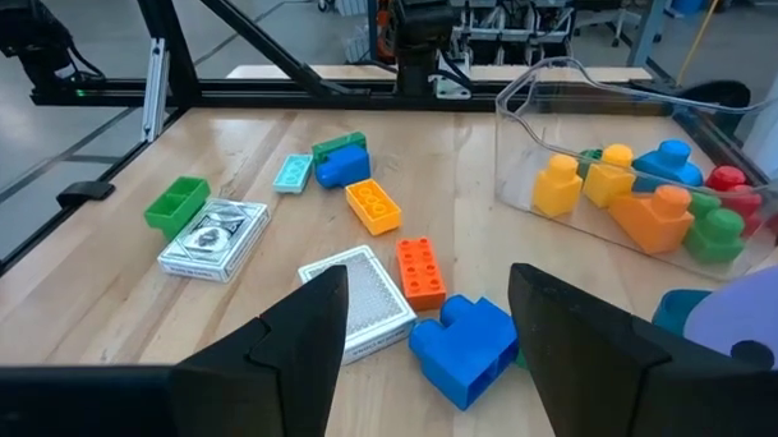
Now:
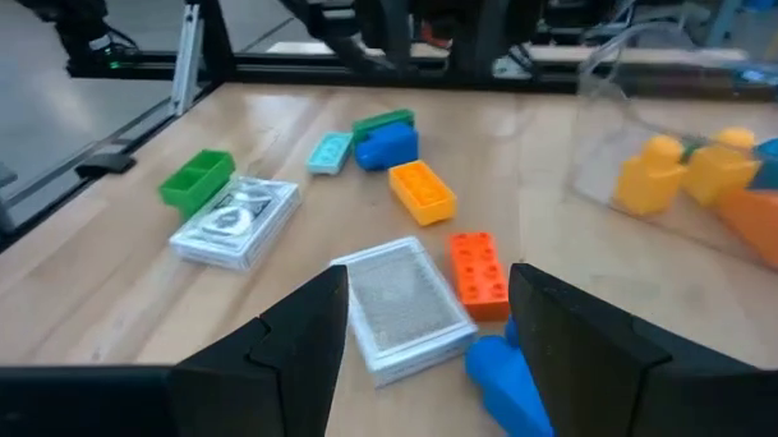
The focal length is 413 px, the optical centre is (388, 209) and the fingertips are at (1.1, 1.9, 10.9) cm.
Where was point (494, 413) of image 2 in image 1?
[431, 379]
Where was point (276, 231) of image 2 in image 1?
[250, 246]
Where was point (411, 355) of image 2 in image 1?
[366, 339]
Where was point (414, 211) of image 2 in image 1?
[367, 223]
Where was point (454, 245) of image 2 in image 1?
[399, 250]
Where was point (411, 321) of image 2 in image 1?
[366, 312]
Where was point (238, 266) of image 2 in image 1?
[219, 278]
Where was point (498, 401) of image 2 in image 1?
[433, 369]
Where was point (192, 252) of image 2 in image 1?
[178, 268]
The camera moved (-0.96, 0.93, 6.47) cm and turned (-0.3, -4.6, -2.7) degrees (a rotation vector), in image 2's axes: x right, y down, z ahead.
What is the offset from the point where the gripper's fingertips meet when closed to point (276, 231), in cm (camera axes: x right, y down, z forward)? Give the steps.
In image 1: (250, 246)
Lens distortion: small
Without the rotation = (250, 246) rotated by (0.3, 4.6, 2.7) degrees = (285, 237)
Shift in x = 285 - 276 = 9 px, too small to triangulate
Estimated depth ≈ 34.0 cm
Right of the camera = (x - centre x) × depth / focal length = (276 - 388) × 34.0 / 413 = -9.2 cm
Down from the camera = (y - centre y) × depth / focal length = (231 - 209) × 34.0 / 413 = 1.8 cm
From the fingertips = (right, down, depth) - fingertips = (-9.2, 1.8, 34.0) - (1.1, 1.9, 10.9) = (-10.3, -0.1, 23.1) cm
Is that point where the fingertips would close? no
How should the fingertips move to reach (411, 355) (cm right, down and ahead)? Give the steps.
In image 1: (366, 339)
Lens distortion: small
Without the rotation = (366, 339) rotated by (0.3, 4.6, 2.7) degrees = (393, 336)
Shift in y = 336 - 355 = -19 px
Pixels from centre = 336 - 209 = 127 px
Depth = (focal length × move down - pixels from centre × move ahead) / shift = (413 × 0.93 - 127 × 6.47) / (-19) = (384.09 - 821.69) / (-19) = -437.6 / (-19) = 23.0 cm
Right of the camera = (x - centre x) × depth / focal length = (411 - 388) × 23.0 / 413 = 1.3 cm
Down from the camera = (y - centre y) × depth / focal length = (355 - 209) × 23.0 / 413 = 8.1 cm
From the fingertips = (right, down, depth) - fingertips = (1.3, 8.1, 23.0) - (1.1, 1.9, 10.9) = (0.2, 6.2, 12.1) cm
Is that point where the fingertips would close? no
